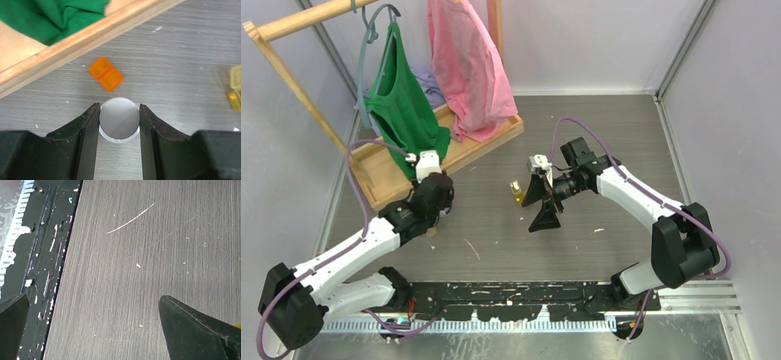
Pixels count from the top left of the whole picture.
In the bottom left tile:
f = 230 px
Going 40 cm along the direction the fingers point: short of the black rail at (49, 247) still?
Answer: no
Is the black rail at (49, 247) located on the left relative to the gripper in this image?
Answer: yes
